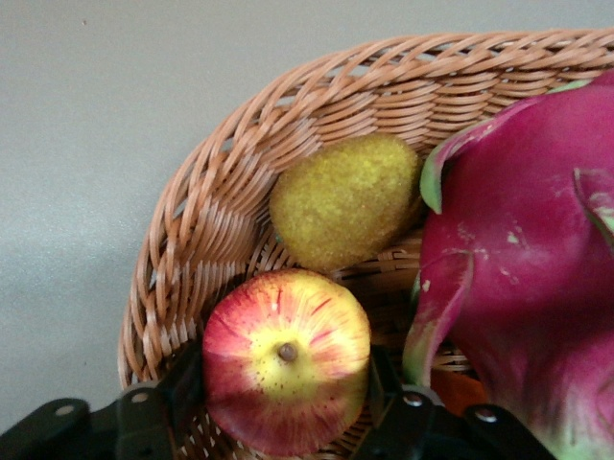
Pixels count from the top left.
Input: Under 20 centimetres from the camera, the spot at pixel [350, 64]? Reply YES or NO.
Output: YES.
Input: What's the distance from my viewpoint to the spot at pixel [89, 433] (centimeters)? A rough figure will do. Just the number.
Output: 10
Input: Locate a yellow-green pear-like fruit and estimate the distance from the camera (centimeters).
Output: [343, 200], 14 centimetres
